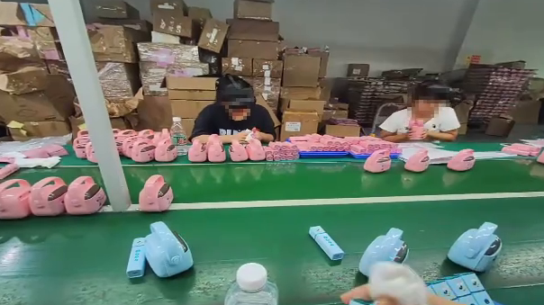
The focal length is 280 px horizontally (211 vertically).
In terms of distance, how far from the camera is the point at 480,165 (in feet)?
4.630

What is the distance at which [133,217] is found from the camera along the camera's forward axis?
0.794 m

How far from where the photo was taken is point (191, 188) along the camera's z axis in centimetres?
138.7

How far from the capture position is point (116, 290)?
49.3 cm

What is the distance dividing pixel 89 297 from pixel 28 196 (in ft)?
1.422

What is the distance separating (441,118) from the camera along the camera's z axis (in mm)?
1840

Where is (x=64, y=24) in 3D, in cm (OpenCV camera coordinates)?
(-39.5, -31.8, 55.6)

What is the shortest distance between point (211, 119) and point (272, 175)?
1.870ft

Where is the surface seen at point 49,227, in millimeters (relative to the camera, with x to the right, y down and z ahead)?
(-587, 263, 704)

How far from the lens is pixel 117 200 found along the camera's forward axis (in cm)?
75.2

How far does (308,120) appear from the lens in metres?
3.669

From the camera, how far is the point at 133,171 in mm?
1280

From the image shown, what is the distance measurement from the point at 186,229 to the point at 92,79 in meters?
0.534

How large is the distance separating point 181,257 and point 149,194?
1.007 ft

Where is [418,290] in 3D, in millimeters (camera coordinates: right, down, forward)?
(100, 125, 181)

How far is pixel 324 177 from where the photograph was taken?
1.438 metres

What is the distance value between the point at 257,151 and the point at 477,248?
89.1cm
